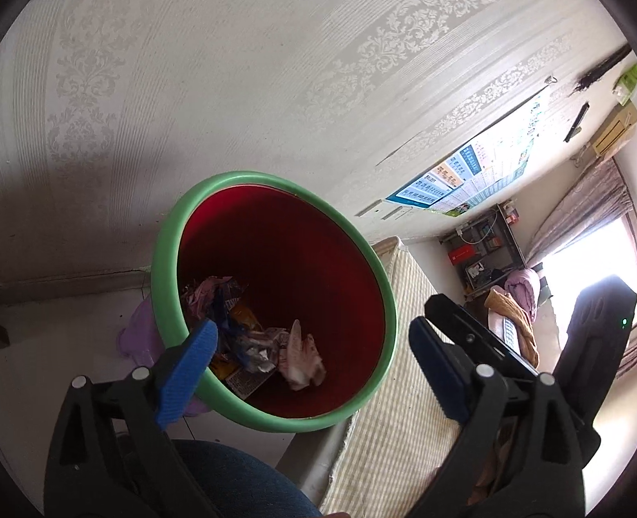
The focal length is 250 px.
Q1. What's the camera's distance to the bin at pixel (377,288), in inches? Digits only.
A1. 11.4

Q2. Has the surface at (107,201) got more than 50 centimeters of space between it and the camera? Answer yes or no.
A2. no

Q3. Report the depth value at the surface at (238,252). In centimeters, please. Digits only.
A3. 33.3

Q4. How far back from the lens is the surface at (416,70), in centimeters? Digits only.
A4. 23.7

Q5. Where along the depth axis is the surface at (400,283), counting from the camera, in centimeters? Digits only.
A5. 38.8

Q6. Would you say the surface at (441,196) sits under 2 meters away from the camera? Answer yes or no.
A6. yes

